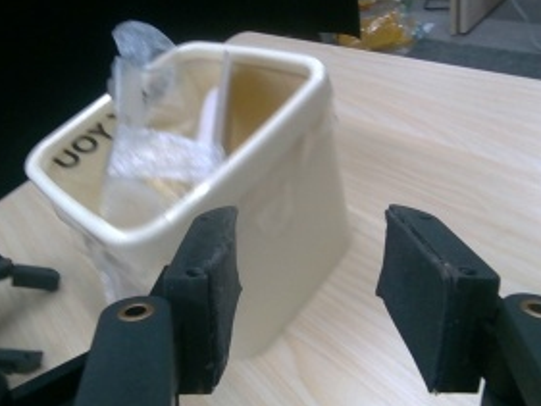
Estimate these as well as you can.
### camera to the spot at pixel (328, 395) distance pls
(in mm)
261 mm

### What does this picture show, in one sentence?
Black gripper jaws are open in front of a cream-coloured container holding clear plastic packaging on a light wood-grain surface.

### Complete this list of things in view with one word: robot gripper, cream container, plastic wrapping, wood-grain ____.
Table

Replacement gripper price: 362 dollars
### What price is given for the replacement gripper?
The replacement gripper is priced at 362 dollars.

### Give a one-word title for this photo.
Gripper

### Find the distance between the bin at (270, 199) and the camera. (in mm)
230 mm

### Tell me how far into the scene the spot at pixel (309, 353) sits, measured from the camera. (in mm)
283 mm

